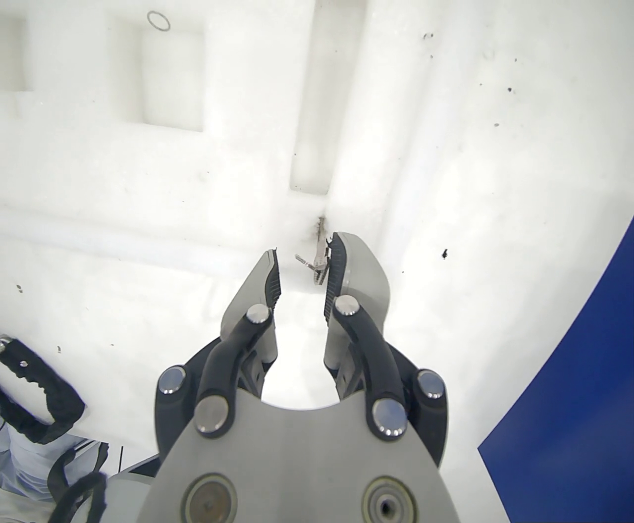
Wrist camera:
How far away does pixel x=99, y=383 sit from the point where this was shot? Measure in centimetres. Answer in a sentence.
Seen from the camera, pixel x=99, y=383 lies at a depth of 27 cm.

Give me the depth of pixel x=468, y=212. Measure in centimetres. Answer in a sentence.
Pixel x=468, y=212 is at a depth of 16 cm.

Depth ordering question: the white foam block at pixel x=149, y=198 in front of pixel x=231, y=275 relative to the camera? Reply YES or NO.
YES

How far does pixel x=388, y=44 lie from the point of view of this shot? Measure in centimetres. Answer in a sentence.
From the viewpoint of this photo, pixel x=388, y=44 is 12 cm away.

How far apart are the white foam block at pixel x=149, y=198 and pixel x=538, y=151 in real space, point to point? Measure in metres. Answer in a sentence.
A string stretched from the white foam block at pixel x=149, y=198 to pixel x=538, y=151 would measure 0.27 m.

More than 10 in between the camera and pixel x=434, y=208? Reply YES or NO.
NO

